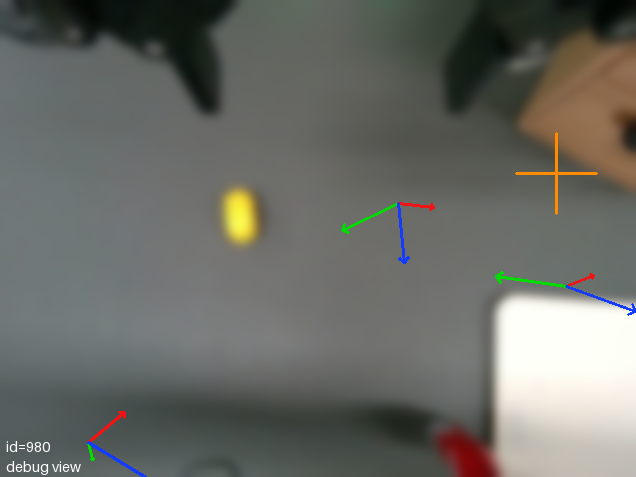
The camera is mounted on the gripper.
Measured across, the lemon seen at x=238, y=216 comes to five centimetres.
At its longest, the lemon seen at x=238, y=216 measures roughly eight centimetres.
